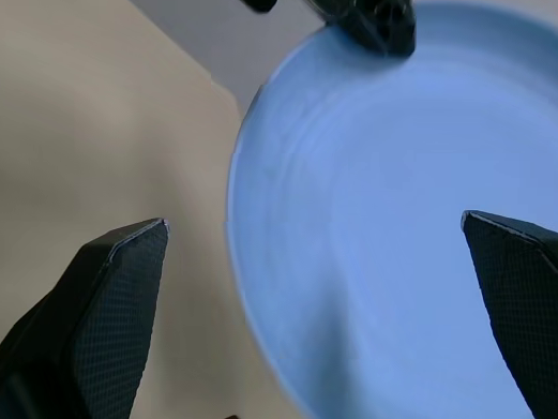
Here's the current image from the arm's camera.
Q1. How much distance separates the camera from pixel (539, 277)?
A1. Approximately 7.5 centimetres

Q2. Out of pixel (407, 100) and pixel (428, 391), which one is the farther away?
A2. Pixel (407, 100)

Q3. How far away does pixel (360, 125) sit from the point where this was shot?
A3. Approximately 16.5 centimetres

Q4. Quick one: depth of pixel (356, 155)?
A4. Approximately 16.0 centimetres

